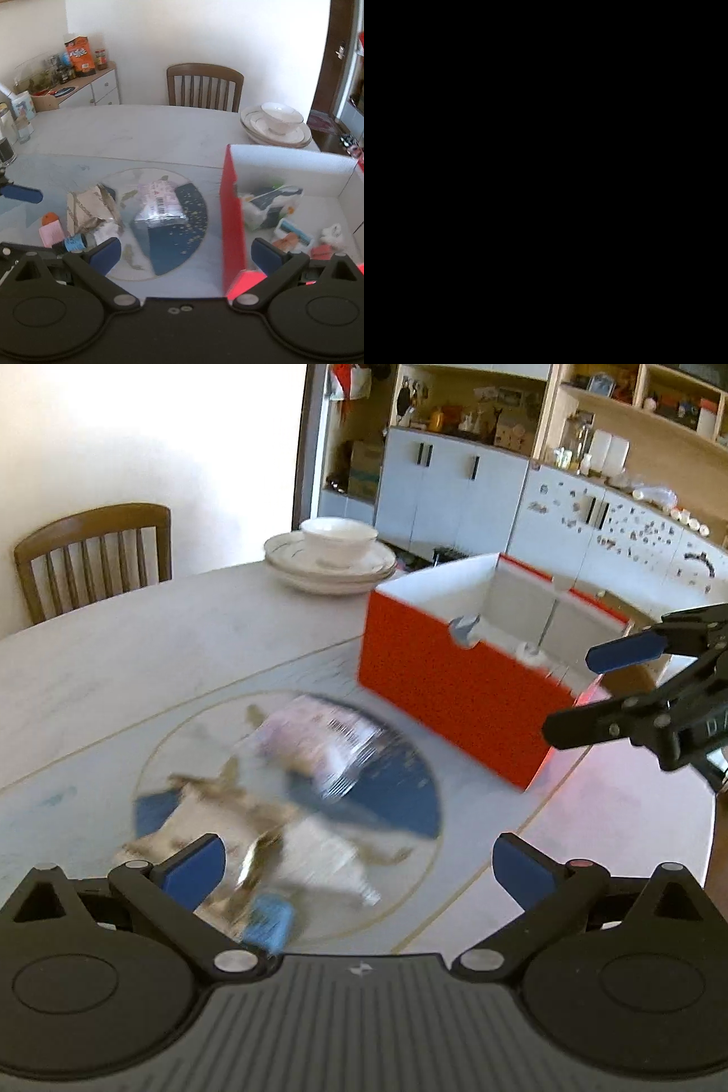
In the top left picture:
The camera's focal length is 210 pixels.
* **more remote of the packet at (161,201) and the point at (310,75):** The point at (310,75)
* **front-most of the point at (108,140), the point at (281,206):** The point at (281,206)
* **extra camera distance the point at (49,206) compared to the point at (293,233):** 7.6 centimeters
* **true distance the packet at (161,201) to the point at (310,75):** 126.4 centimeters
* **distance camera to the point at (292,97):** 112.5 centimeters
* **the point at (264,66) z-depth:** 103.4 centimeters
